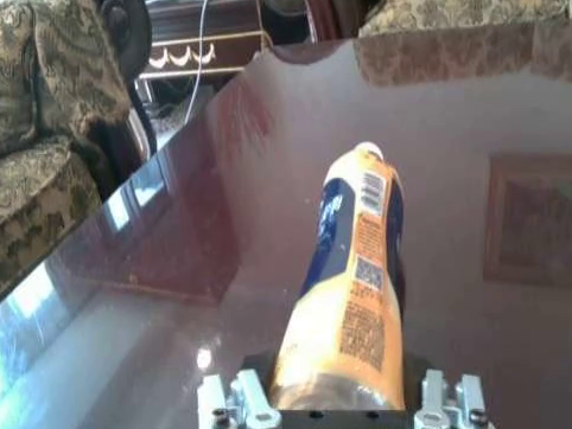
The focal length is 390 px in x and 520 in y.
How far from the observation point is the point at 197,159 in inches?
21.00

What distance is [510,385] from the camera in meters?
0.220

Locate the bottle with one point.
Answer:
(350, 289)

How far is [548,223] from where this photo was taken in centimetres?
30.4

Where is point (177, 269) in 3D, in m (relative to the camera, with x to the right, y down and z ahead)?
(-0.102, 0.039, 0.374)

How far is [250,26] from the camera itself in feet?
4.533

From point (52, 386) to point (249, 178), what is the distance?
0.249 meters

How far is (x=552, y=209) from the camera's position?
1.028ft

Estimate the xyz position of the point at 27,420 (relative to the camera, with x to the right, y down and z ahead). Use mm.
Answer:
(-187, 113, 289)

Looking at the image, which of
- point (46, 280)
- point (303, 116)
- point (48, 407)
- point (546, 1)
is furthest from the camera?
point (546, 1)

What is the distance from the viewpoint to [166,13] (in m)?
1.525

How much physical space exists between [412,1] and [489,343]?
1021mm

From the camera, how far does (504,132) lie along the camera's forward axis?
41.7cm

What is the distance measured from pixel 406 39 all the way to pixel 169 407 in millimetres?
624

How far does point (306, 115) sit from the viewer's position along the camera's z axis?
0.562 m

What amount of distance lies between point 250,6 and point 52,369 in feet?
3.940

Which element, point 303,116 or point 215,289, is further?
point 303,116

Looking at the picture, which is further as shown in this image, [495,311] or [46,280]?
[46,280]
